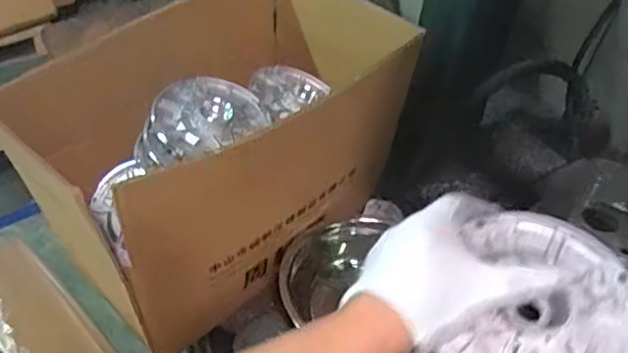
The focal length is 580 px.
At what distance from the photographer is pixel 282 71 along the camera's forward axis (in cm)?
77.2

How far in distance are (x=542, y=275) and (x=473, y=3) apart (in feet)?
1.70

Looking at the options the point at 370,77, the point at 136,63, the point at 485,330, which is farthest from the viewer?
the point at 136,63

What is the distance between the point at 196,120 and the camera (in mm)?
647

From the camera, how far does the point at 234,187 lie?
2.085ft

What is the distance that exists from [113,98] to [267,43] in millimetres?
251

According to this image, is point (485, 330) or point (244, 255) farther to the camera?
point (244, 255)

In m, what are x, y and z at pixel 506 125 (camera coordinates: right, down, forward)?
(0.383, -0.102, 1.230)

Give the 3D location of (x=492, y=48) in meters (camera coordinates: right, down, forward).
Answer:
(0.251, -0.183, 0.869)

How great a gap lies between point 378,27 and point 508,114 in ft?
1.76

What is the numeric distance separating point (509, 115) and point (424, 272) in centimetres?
93.8

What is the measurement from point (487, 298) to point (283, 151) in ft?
1.13

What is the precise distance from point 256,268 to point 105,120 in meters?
0.30

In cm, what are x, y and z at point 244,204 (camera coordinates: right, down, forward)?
(-8.2, 3.2, 66.8)

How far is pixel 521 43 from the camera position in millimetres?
1240

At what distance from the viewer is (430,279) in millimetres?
364

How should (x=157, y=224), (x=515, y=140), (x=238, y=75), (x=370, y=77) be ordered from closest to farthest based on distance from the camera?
(x=157, y=224) → (x=370, y=77) → (x=238, y=75) → (x=515, y=140)

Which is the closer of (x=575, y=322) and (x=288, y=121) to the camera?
(x=575, y=322)

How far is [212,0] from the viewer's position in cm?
80.7

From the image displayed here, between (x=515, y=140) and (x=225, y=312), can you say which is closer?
(x=225, y=312)

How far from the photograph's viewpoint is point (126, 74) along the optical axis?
2.570ft

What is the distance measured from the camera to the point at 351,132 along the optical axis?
29.70 inches

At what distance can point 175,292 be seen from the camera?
0.68m
